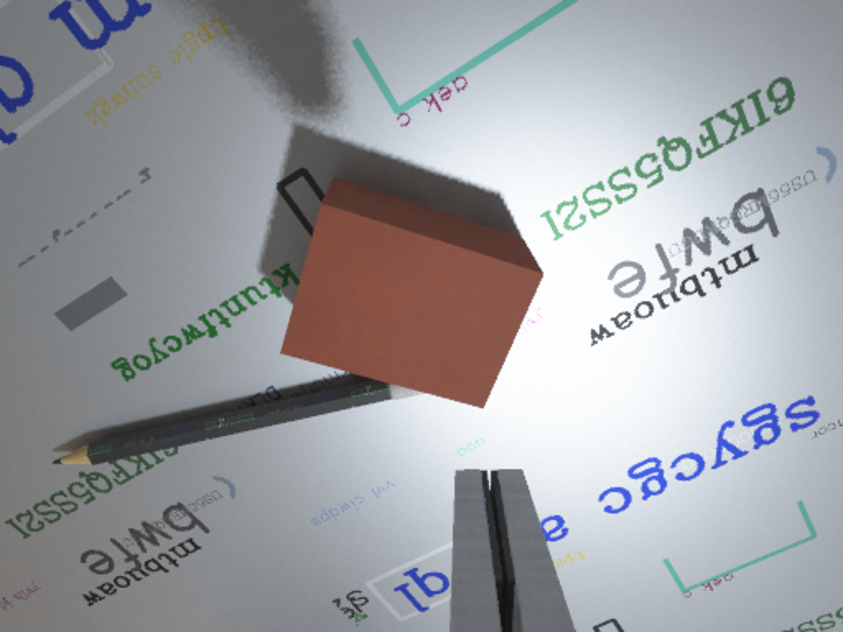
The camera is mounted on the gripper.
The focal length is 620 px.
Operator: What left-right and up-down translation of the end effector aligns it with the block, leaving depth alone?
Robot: 1.5 cm to the left, 0.6 cm up
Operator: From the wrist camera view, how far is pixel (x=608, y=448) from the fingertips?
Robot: 15.7 cm
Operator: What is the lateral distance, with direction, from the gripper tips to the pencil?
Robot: 8.0 cm to the left
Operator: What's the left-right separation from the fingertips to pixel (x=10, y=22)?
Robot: 13.0 cm to the left
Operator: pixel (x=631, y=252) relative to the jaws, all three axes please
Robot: 6.1 cm to the right, 0.8 cm up, 12.1 cm forward
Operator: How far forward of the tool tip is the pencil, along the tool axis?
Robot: 10.7 cm
